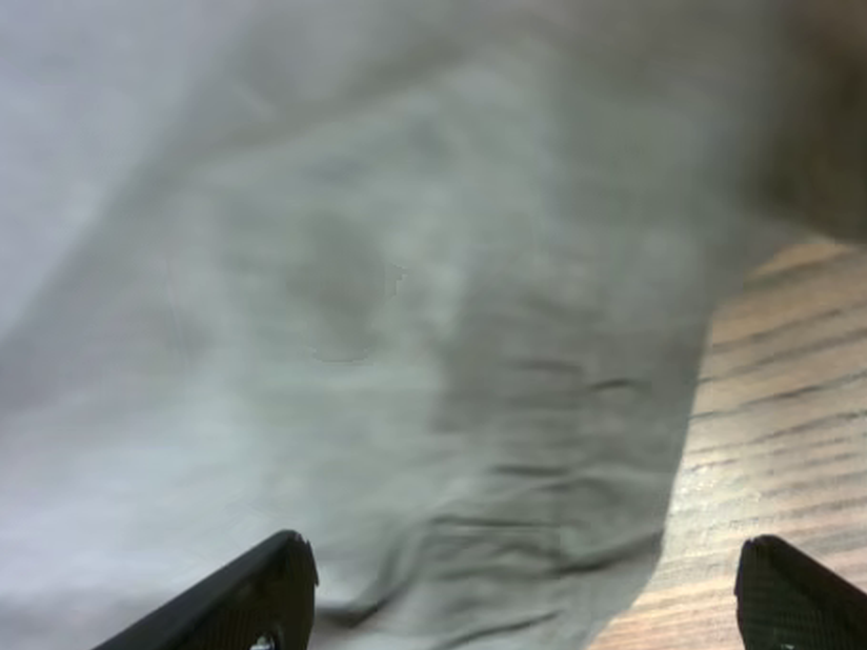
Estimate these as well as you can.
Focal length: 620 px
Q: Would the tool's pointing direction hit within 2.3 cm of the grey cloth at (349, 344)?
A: No
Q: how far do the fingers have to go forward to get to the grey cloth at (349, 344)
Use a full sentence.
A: The approach depth from the fingertips to the grey cloth at (349, 344) is about 3.2 in.
